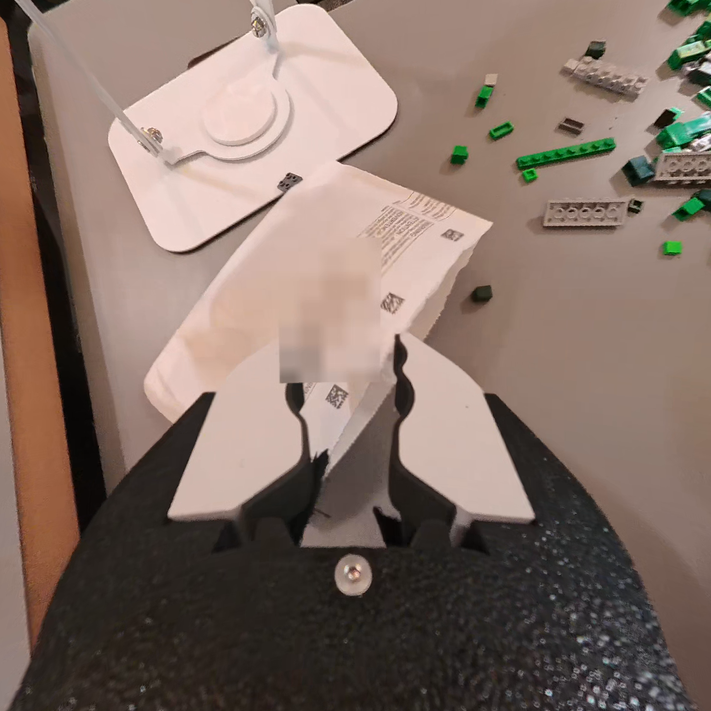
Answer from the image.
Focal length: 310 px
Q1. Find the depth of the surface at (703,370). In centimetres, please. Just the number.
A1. 18.8

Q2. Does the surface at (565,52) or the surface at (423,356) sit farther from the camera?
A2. surface at (565,52)

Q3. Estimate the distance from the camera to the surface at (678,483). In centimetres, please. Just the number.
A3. 17.7

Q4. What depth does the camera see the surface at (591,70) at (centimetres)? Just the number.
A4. 23.1

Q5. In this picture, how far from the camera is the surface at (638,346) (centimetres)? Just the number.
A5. 19.5

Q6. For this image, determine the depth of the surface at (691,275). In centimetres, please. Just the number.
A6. 20.0

